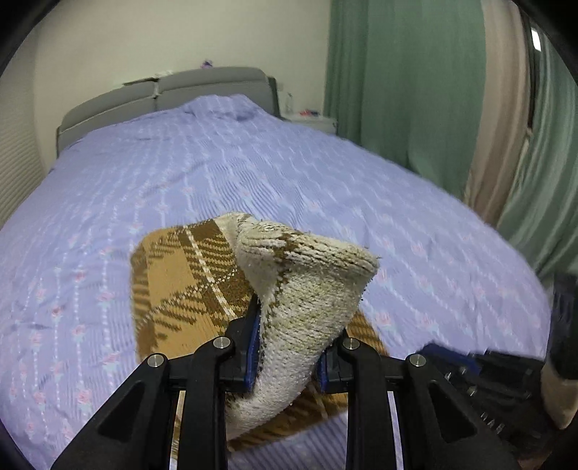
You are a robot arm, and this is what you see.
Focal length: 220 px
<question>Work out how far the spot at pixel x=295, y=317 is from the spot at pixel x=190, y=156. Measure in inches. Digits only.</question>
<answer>24.5</answer>
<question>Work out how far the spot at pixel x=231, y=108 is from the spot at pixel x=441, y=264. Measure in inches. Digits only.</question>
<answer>47.4</answer>
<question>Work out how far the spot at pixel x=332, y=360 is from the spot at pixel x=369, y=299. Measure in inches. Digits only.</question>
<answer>7.8</answer>
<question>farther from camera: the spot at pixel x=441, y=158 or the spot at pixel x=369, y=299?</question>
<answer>spot at pixel x=441, y=158</answer>
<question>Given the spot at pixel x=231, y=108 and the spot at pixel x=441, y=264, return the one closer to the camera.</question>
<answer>spot at pixel x=441, y=264</answer>
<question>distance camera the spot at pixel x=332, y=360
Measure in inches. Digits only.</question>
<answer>2.9</answer>
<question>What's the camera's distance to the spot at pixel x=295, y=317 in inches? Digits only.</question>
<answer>3.0</answer>
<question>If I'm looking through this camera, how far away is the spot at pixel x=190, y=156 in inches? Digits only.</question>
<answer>22.0</answer>
